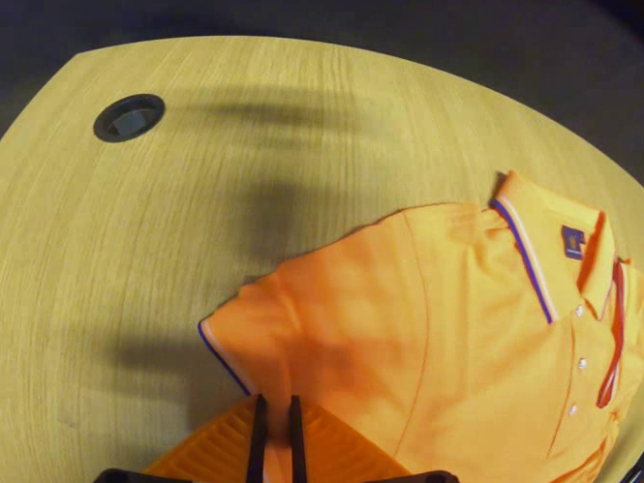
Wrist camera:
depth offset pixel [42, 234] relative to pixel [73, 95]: -0.049 m
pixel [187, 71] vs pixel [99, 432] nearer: pixel [99, 432]
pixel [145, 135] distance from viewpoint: 0.178 m
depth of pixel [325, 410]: 0.120 m
